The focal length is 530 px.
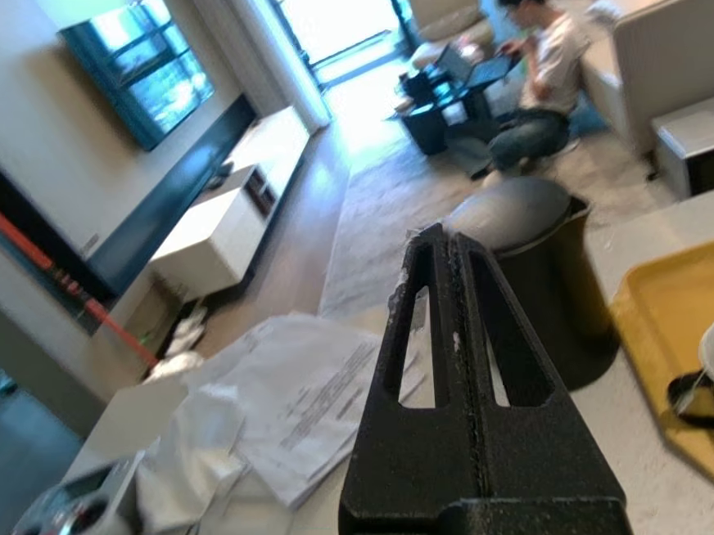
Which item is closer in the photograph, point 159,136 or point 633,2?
point 633,2

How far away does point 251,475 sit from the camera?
0.622 metres

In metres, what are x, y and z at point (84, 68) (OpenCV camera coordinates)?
(-1.451, -1.069, 2.931)

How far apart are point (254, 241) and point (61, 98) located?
119.9 centimetres

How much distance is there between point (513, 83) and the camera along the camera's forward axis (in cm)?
315.1

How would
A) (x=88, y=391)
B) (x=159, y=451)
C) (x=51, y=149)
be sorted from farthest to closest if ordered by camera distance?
(x=51, y=149), (x=88, y=391), (x=159, y=451)

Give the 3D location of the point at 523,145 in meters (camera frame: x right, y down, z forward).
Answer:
(0.814, -0.600, 2.521)

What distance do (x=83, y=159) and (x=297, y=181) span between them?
182.2 cm

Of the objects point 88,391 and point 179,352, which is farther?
point 179,352

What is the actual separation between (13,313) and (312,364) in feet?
6.289

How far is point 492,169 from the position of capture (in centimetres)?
276.4

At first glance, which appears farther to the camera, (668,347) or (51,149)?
(51,149)

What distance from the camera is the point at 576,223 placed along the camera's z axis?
43.9 cm

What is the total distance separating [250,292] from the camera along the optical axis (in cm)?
310.3

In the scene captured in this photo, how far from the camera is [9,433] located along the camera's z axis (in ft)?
10.161

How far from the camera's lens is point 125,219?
9.610 feet

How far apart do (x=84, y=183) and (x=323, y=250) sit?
1.266 meters

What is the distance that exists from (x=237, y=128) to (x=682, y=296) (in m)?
4.308

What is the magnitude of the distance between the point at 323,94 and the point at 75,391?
3662 millimetres

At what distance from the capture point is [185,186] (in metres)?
3.547

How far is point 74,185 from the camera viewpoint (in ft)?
8.799

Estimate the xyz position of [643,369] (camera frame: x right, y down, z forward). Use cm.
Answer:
(26.0, 9.3, 45.9)

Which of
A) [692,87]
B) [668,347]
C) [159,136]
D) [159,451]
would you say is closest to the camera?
[668,347]
